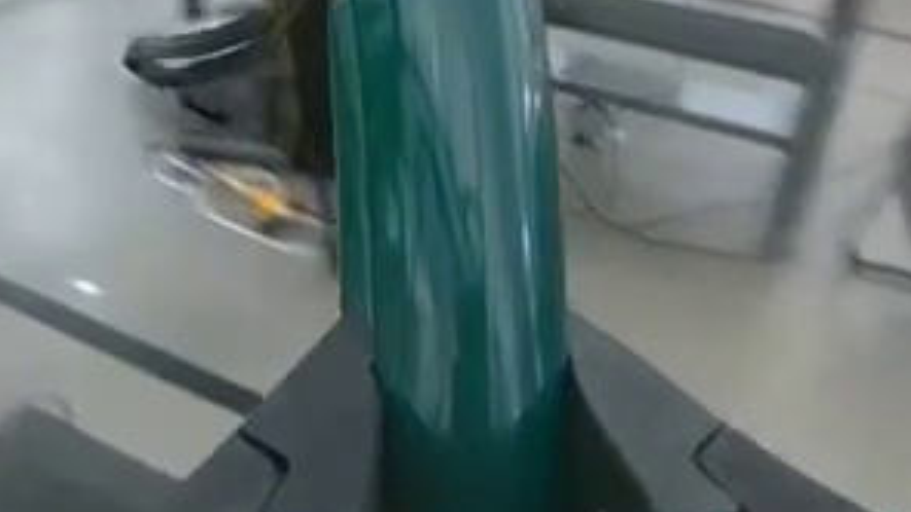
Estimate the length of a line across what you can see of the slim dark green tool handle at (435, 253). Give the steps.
Real span ≈ 2.1 cm
Opposite edges: (341, 257), (560, 248)
Span in the image = sqrt((560 - 341)^2 + (257 - 248)^2) = 219 px
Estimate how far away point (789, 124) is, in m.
2.501
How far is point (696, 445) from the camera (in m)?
0.072
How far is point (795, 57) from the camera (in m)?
2.275
